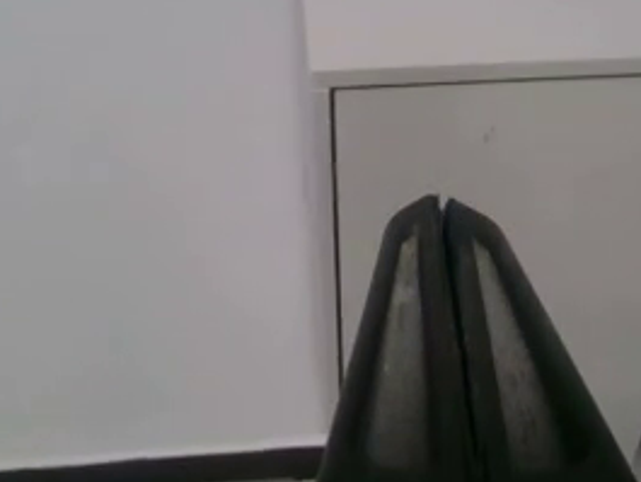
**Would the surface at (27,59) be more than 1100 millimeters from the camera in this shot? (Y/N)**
N.

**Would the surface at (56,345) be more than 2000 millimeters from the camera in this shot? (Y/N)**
N.

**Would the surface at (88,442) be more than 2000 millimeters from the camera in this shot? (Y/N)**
N.

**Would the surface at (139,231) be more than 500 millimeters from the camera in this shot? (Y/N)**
Y.

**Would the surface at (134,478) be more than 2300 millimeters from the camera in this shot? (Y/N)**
N.

